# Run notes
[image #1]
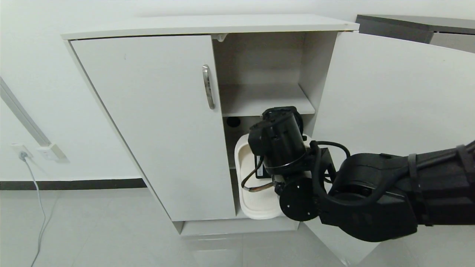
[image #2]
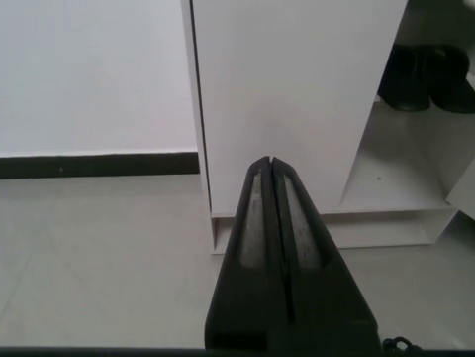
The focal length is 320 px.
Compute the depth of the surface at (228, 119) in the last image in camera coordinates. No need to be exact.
About 51 centimeters
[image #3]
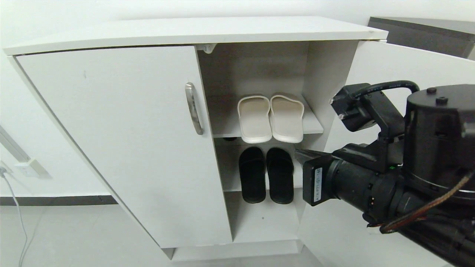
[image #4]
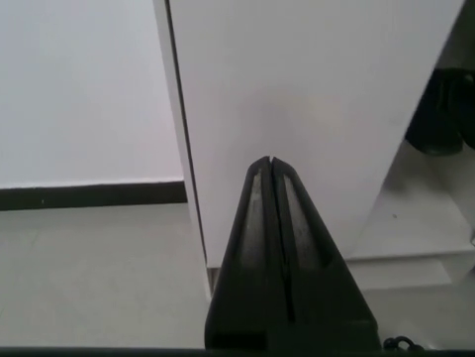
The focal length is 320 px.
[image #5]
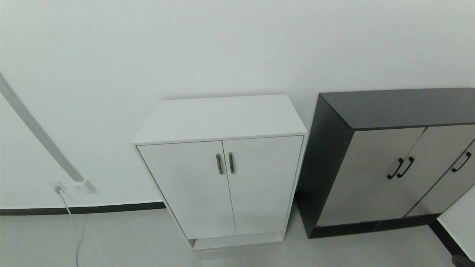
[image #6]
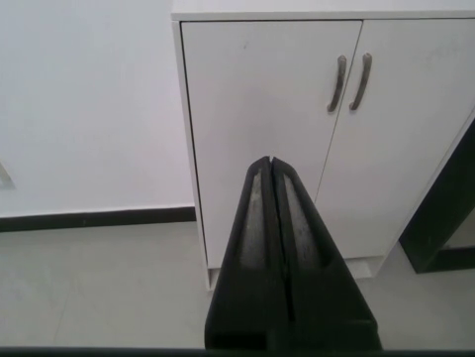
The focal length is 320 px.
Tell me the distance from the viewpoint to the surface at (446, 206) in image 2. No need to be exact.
About 71 centimeters
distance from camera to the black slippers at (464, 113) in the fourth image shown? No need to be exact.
About 50 centimeters
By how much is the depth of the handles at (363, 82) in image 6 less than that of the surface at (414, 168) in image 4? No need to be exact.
22 centimeters
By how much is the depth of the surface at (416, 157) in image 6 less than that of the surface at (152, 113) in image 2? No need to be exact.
15 centimeters
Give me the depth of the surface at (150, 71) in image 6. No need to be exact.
About 84 centimeters
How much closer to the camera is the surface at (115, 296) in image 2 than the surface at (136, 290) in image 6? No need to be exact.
34 centimeters
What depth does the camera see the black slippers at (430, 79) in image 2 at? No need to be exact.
About 61 centimeters
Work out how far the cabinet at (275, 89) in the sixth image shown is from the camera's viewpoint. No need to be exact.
About 55 centimeters
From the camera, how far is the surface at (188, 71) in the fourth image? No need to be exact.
About 32 centimeters
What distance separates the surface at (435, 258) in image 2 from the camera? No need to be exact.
About 81 centimeters
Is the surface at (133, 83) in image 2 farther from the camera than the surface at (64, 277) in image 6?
No
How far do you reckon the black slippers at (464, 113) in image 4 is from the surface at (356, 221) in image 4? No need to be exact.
About 24 centimeters
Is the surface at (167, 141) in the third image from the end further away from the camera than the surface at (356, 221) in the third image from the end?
Yes
